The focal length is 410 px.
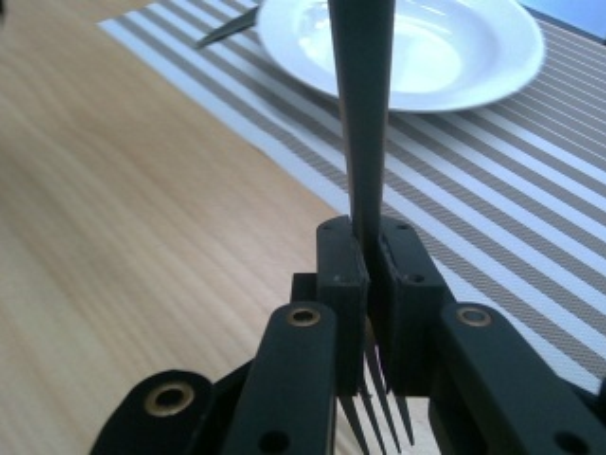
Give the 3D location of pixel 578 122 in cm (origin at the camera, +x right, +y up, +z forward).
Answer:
(20.2, 7.7, 28.9)

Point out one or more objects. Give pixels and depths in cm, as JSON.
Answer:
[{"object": "dark fork", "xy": [362, 114], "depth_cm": 6.0}]

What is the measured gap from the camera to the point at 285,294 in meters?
0.213

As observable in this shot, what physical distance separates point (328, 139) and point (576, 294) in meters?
0.174

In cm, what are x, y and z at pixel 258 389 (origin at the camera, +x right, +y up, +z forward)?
(-0.6, -2.2, 5.6)

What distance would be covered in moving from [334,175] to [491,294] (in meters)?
0.116

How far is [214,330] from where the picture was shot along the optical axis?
0.202 metres

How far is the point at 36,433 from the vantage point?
0.581 ft

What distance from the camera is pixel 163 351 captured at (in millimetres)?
197

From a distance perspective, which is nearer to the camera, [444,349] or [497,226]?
[444,349]

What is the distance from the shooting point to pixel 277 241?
232 millimetres

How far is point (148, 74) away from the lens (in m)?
0.328

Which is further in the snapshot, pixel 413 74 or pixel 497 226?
pixel 413 74

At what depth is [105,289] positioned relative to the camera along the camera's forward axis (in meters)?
0.216

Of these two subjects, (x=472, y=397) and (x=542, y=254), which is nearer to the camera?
(x=472, y=397)

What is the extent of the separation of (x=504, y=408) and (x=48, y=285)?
0.755ft

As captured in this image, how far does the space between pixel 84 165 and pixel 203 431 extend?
0.258 m

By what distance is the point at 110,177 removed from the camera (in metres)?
0.263
